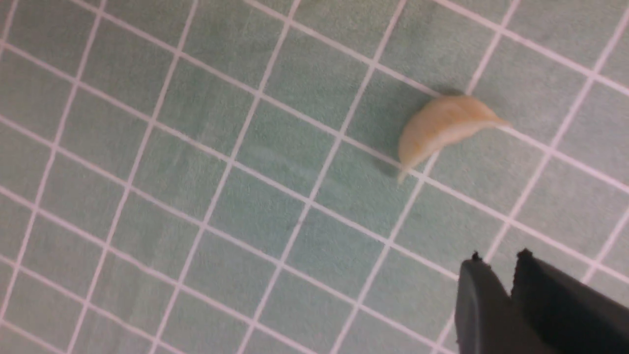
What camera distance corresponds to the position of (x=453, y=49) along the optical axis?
8.71 inches

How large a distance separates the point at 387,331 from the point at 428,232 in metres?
0.062

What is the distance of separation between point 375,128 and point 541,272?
0.469ft

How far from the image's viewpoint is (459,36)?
220 millimetres

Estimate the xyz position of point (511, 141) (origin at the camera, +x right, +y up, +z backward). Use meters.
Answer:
(0.094, 0.022, -0.224)

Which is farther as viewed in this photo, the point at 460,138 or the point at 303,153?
the point at 303,153

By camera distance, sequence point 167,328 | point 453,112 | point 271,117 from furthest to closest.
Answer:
point 167,328, point 271,117, point 453,112

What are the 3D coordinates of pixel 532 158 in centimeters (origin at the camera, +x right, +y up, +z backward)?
(10.5, 1.4, -22.4)

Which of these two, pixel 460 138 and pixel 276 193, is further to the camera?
pixel 276 193

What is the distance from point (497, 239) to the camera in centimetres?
23.3

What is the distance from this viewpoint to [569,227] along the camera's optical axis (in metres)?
0.227

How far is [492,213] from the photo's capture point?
0.231m

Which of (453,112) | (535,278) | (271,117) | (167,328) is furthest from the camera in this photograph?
(167,328)

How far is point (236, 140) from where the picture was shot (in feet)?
0.799

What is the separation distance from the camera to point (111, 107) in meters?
0.250

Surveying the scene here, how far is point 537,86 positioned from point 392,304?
135 millimetres

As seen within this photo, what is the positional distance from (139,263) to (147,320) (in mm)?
36

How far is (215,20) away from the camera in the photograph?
0.235 meters

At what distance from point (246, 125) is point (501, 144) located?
13.3cm

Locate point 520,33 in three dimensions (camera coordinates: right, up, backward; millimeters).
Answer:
(95, 73, -216)

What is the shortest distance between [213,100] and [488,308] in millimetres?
192

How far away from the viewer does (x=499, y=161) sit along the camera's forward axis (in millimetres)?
227
